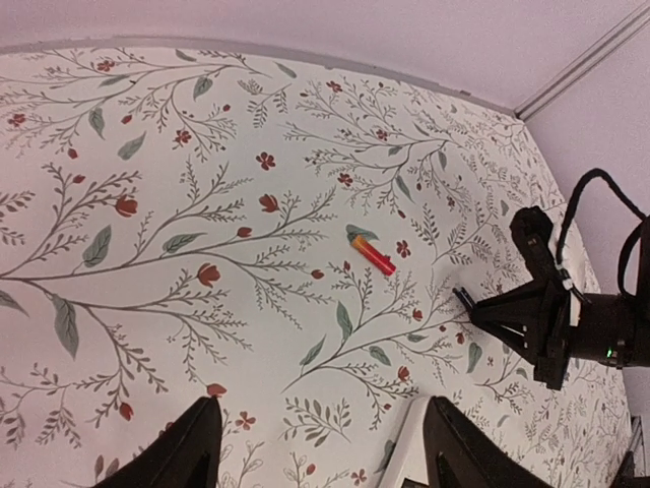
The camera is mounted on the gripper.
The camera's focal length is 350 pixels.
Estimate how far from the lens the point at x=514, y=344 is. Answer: about 27.5 cm
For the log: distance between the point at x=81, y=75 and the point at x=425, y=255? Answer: about 35.1 cm
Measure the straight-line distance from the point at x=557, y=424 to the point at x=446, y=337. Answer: about 23.2 cm
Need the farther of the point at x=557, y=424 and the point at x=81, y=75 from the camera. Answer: the point at x=557, y=424
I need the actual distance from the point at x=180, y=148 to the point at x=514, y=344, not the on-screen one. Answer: about 33.0 cm
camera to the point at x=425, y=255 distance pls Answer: about 31.5 cm
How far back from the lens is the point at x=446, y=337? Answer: about 28.9 cm
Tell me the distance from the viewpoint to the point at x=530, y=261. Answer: about 22.2 cm
